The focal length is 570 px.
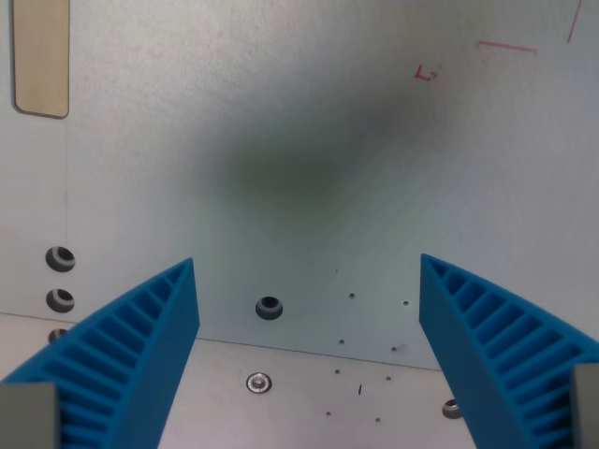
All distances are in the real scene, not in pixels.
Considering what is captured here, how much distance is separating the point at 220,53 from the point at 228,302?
15.8 centimetres

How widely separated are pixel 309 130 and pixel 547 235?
0.164 m

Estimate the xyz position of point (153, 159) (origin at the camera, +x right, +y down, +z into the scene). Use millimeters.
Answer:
(-87, -46, 335)

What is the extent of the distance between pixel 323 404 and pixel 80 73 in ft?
0.877

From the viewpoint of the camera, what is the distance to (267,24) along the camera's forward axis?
0.994 ft

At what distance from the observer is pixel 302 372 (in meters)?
0.398

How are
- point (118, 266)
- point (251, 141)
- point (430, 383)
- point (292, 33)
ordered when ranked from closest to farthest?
point (292, 33), point (251, 141), point (118, 266), point (430, 383)

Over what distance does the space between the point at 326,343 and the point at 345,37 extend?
200mm

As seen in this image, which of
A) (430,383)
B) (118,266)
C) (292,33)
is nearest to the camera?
(292,33)

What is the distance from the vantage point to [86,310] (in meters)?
0.376

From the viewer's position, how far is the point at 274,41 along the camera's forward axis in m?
0.307

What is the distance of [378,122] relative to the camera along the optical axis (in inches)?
12.86

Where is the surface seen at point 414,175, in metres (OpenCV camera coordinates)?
(0.068, -0.037, 0.341)

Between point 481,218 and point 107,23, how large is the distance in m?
0.242

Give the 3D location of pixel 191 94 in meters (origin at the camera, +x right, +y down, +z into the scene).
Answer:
(-0.061, -0.080, 0.319)

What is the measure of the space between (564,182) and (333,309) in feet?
0.533

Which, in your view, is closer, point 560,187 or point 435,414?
point 560,187

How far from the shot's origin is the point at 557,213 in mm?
352

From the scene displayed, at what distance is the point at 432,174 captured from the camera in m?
0.340

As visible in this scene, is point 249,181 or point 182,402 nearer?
point 249,181

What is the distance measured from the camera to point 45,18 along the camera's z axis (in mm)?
300

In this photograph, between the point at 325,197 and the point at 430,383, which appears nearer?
the point at 325,197

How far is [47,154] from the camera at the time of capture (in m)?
0.332
